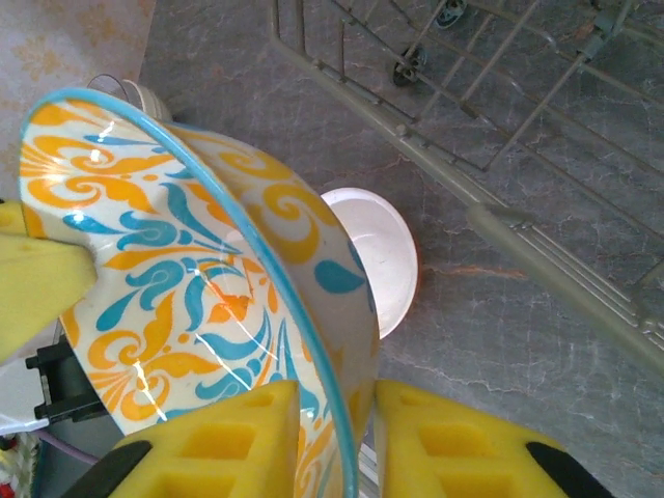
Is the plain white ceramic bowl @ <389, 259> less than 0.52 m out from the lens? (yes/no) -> yes
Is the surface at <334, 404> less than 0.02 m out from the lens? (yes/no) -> no
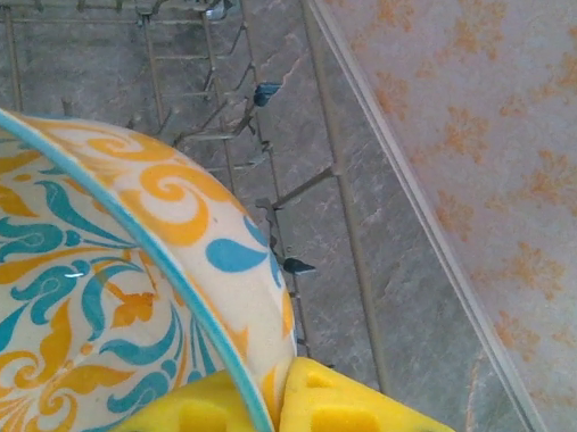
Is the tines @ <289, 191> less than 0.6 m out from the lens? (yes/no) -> yes
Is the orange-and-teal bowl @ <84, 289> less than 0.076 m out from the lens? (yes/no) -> no
